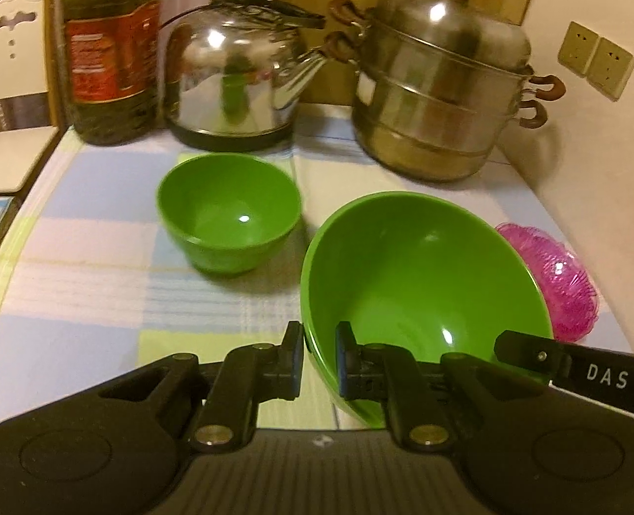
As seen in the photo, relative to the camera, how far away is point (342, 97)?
695 mm

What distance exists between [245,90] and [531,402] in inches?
20.22

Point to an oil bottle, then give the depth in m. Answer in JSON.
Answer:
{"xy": [110, 43], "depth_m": 0.378}

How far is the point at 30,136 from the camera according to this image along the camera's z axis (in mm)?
1009

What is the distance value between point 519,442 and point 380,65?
52.4cm

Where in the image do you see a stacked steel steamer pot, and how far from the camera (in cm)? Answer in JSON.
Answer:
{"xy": [439, 86], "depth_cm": 44.3}

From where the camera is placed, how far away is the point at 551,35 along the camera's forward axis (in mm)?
520

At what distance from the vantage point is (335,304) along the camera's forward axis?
0.207 meters

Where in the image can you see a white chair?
[12, 52]

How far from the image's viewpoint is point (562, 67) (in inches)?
20.25

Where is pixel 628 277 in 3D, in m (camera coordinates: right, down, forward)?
(0.490, 0.039, 0.421)

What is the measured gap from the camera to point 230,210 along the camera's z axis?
16.73 inches

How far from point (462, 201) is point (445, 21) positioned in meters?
0.285

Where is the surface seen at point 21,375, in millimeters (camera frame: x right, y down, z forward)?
(-285, 118, 254)

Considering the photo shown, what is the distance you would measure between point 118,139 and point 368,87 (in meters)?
0.401

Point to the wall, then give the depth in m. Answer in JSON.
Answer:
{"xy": [627, 165], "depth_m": 0.413}

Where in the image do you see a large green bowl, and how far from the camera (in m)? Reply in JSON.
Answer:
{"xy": [424, 284], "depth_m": 0.231}

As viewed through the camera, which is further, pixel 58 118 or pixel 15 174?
pixel 58 118

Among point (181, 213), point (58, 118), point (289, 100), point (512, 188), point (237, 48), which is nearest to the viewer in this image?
point (181, 213)

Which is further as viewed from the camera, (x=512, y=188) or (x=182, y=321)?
(x=512, y=188)

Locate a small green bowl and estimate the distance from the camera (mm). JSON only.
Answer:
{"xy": [228, 220], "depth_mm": 421}

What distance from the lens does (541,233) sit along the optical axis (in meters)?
0.452

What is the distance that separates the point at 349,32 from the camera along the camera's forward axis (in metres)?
0.553
